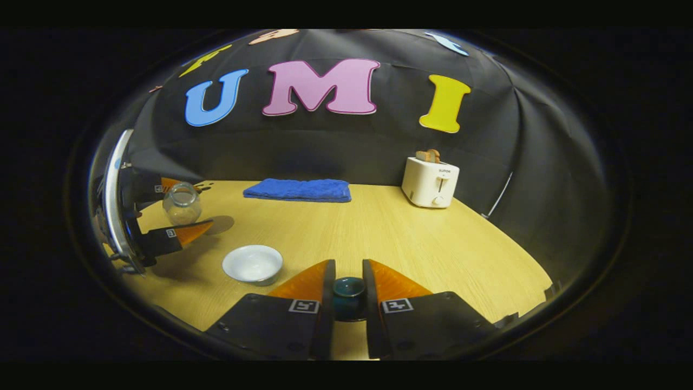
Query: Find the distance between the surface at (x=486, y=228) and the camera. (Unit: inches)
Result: 14.9 inches.
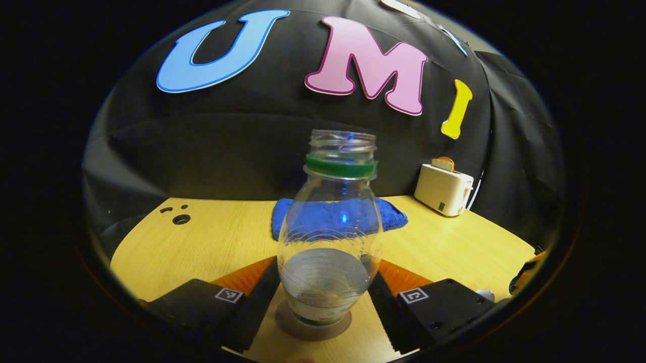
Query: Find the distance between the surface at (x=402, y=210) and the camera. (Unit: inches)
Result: 17.5 inches.
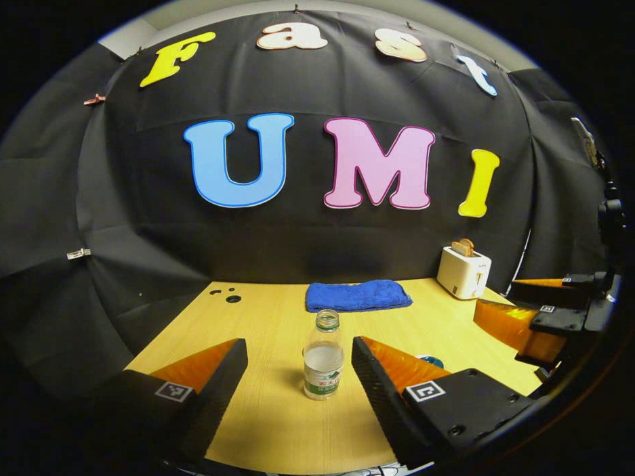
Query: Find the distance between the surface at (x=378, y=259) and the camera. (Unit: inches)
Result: 28.3 inches.
